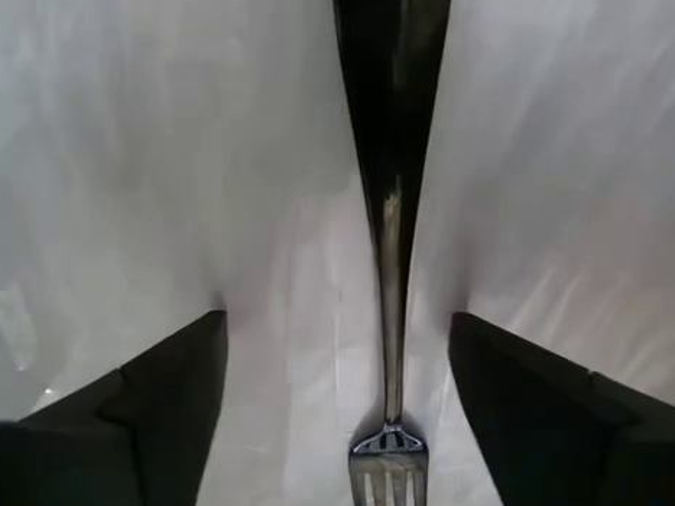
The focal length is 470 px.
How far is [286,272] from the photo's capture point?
0.106 m

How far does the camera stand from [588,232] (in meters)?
0.109

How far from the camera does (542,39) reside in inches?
3.26

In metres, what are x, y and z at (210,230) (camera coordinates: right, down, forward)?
(-0.027, -0.005, 0.098)

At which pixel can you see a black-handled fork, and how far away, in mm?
(390, 281), 106 mm

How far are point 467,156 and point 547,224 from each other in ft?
0.087

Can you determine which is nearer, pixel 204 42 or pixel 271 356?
pixel 204 42

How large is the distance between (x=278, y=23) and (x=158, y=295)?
6.5cm

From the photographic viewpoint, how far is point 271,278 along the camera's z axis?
0.348 ft

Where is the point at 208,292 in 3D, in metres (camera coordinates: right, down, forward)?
(-0.030, 0.009, 0.107)

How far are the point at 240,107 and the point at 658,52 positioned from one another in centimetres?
7.4

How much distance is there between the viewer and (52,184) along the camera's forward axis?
8.9cm

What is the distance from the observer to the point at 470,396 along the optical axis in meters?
0.098

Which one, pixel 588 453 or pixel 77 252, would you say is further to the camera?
pixel 77 252

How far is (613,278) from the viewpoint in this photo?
0.116 meters

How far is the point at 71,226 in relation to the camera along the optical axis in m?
0.095

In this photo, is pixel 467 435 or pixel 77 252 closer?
pixel 77 252

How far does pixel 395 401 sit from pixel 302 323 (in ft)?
0.120
